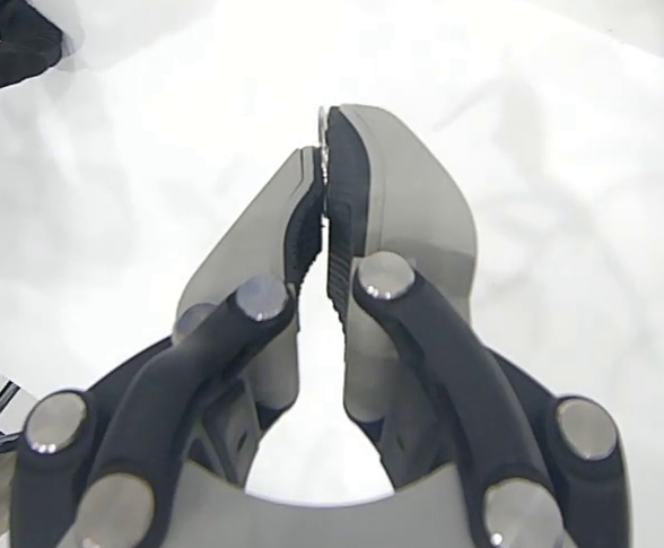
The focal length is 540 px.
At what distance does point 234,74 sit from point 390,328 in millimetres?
237

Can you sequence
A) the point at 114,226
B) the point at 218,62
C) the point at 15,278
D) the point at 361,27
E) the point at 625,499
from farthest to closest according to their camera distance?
the point at 15,278, the point at 114,226, the point at 218,62, the point at 361,27, the point at 625,499

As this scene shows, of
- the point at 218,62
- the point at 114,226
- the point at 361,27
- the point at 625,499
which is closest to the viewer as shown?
the point at 625,499

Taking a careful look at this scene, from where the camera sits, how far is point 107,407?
84 millimetres

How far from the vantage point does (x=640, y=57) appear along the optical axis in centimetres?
22.2

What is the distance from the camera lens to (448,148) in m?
0.266

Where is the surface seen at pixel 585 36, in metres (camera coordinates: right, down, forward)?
(0.116, -0.105, 0.225)

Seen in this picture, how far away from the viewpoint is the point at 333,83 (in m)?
0.268

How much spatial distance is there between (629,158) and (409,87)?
4.37 inches

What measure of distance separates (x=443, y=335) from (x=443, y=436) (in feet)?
0.045

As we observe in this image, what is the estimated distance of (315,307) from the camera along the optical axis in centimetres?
33.0

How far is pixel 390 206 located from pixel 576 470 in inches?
1.85

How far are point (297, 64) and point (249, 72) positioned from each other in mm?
29

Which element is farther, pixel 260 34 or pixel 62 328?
pixel 62 328

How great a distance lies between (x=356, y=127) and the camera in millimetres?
105

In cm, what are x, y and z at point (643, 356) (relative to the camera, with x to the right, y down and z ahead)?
(15.9, 4.4, 28.2)

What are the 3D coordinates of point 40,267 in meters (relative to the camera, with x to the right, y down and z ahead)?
(-0.204, -0.003, 0.380)

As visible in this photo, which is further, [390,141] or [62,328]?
[62,328]

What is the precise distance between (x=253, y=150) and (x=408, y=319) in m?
0.234

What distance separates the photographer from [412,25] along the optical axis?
0.244m

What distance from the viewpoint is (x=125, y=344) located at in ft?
1.263

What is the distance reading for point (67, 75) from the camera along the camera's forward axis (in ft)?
1.020
